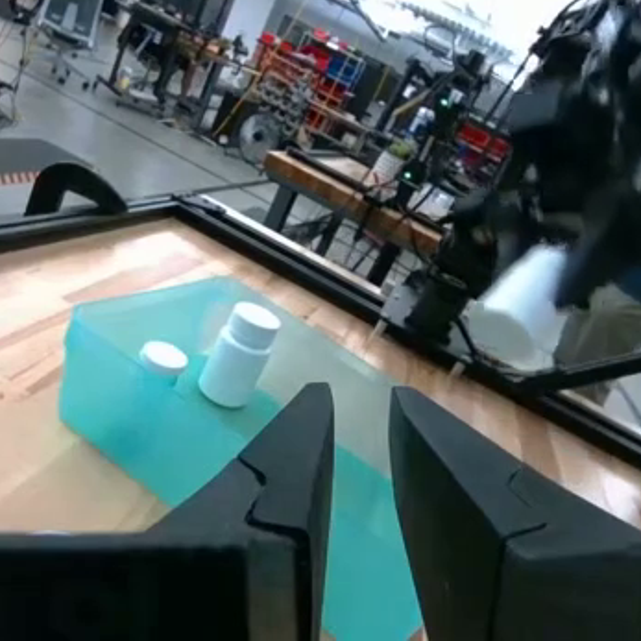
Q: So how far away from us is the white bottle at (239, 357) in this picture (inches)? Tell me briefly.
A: The camera is separated from the white bottle at (239, 357) by 17.0 inches.
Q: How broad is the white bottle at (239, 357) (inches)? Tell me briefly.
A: For the white bottle at (239, 357), the width is 1.5 inches.
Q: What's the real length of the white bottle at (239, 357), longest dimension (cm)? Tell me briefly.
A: Physically, the white bottle at (239, 357) is about 7.8 centimeters in length.
